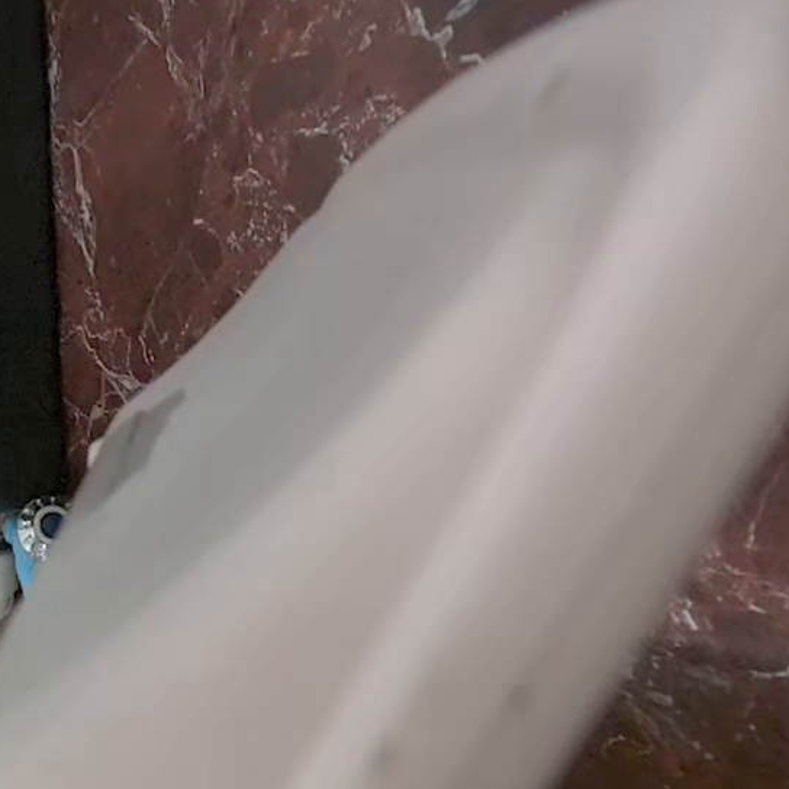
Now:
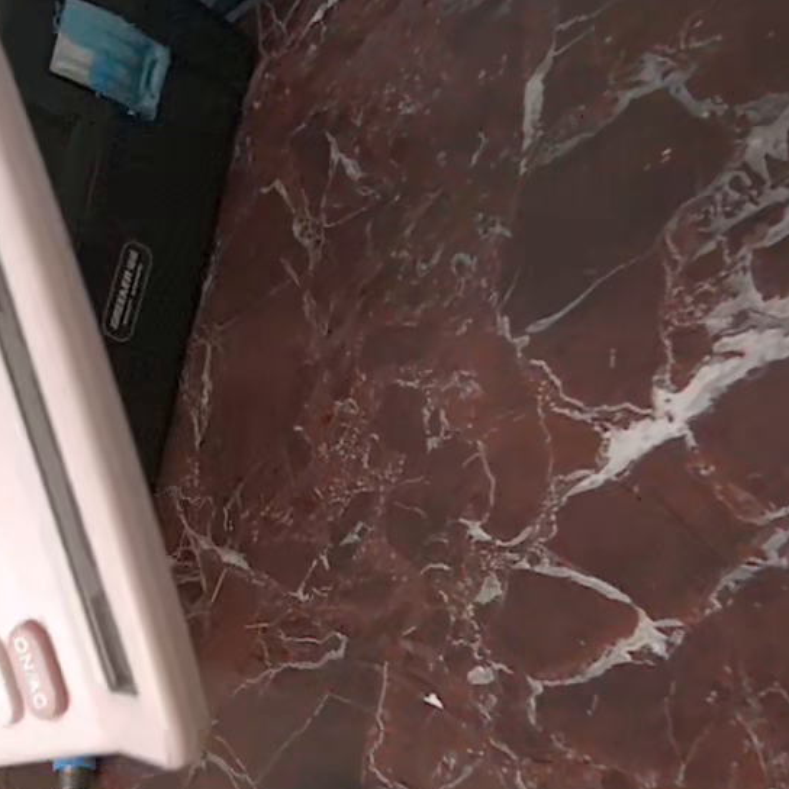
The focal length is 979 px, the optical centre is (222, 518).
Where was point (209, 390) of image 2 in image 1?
[88, 203]
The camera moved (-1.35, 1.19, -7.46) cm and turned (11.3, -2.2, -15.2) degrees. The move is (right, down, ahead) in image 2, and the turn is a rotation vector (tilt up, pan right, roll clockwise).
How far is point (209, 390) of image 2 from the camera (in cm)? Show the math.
Match in image 1: (88, 203)
Lens distortion: small, but non-square pixels can throw off triangulation
Estimated depth ≈ 62.6 cm
